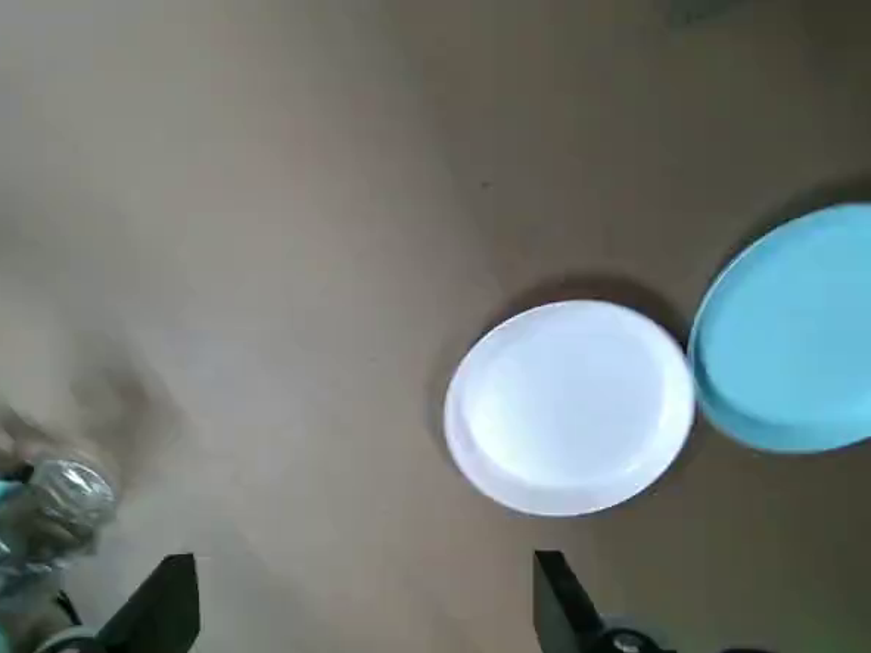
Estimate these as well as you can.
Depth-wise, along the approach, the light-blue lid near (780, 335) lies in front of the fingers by 0.261 m.
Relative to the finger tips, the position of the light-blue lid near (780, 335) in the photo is higher.
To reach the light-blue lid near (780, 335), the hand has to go right.
